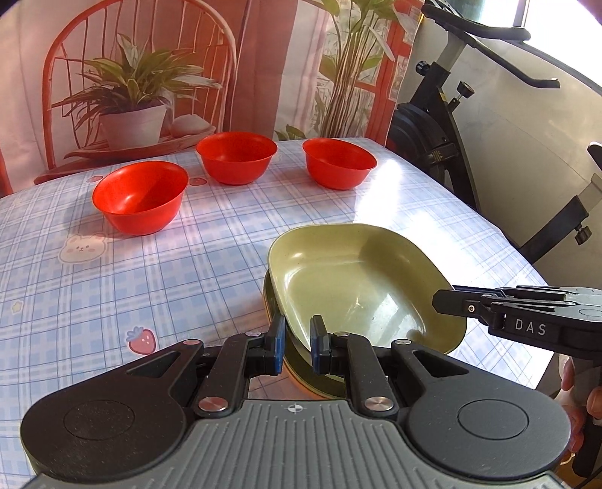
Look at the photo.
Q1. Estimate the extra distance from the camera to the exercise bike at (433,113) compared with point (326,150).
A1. 299 mm farther.

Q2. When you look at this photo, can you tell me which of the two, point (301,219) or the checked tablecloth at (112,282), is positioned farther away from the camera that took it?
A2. The farther one is point (301,219).

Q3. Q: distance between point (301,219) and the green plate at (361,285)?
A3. approx 159 mm

